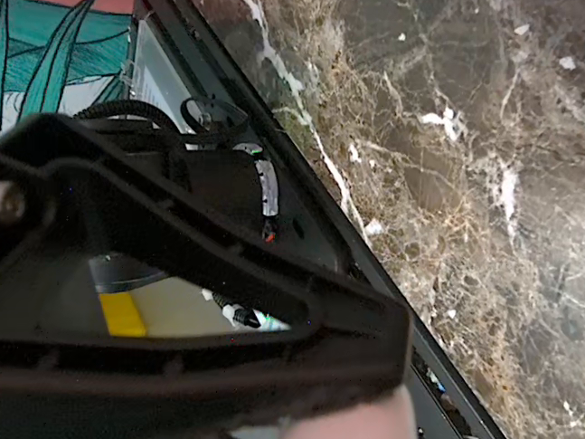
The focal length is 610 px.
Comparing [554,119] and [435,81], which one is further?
[435,81]

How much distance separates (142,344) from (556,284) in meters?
0.20

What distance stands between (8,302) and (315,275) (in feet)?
0.16

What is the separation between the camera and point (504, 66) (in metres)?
0.25

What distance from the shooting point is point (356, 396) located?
3.24 inches

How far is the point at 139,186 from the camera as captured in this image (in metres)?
0.11

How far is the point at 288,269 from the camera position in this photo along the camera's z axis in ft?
0.32

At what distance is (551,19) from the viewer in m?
0.23

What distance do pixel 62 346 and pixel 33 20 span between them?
0.60 m

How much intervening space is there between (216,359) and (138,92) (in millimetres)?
591

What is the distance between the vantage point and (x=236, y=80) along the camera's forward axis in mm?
463

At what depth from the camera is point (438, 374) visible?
0.30m

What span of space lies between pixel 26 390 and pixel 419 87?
251 millimetres

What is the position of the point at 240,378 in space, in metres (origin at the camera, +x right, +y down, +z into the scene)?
(-0.007, 0.020, 0.081)

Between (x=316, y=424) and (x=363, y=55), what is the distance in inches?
10.78

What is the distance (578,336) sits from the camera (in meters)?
0.23

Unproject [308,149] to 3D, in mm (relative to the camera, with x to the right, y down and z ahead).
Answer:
(12, -40, 385)

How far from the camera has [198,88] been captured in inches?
20.04

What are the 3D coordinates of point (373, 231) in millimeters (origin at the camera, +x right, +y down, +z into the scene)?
(47, 7, 334)
